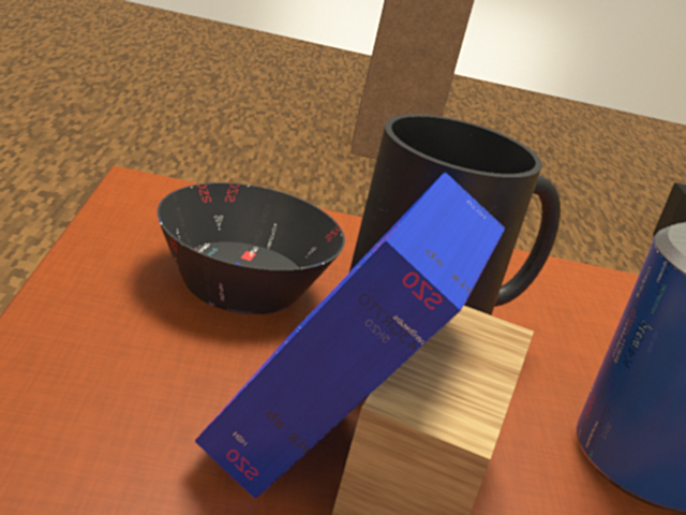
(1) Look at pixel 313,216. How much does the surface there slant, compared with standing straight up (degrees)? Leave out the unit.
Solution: 23
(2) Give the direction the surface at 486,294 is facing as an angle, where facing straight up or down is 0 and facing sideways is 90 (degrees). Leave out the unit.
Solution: 90
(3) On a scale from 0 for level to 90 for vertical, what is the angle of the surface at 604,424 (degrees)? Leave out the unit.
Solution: 90
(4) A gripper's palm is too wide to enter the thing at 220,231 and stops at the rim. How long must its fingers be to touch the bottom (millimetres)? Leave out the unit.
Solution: 30
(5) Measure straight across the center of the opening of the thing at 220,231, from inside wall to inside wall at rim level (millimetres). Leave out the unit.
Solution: 98
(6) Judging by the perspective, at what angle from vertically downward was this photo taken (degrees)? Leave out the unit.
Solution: 64
